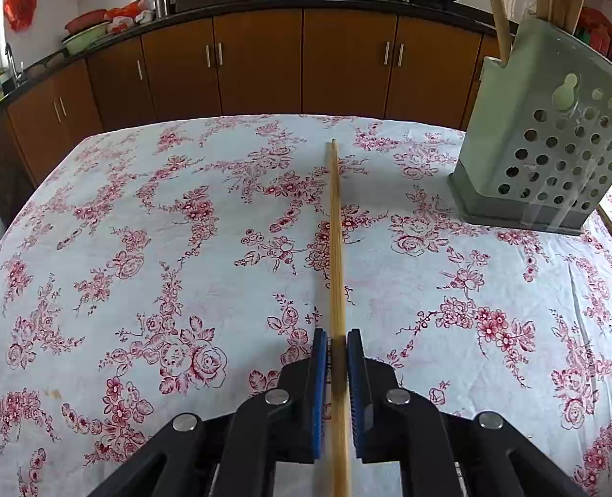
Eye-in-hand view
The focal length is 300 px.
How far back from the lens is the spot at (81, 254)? 16.2 cm
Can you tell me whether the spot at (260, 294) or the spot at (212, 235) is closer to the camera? The spot at (260, 294)
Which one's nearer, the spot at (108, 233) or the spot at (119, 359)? The spot at (119, 359)
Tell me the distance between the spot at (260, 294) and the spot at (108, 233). 12.5 cm
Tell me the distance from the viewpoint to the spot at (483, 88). 14.1 cm
